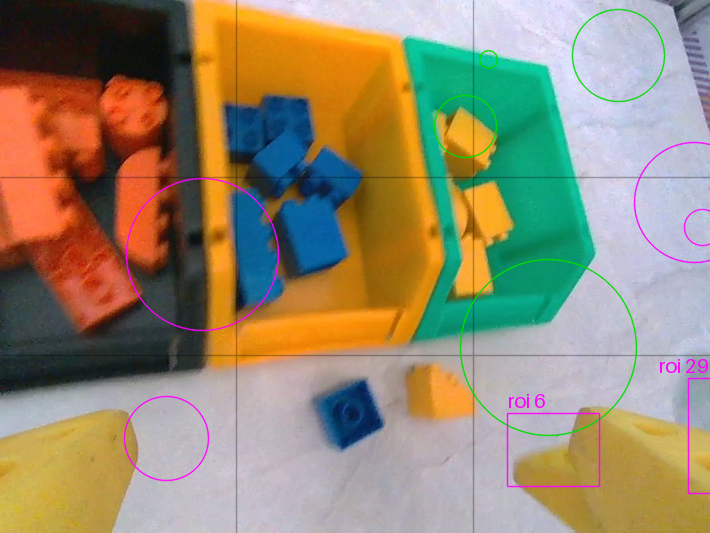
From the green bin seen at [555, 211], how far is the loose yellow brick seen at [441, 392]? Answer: ~14.7cm
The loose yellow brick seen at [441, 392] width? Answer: That'd be about 4.2cm.
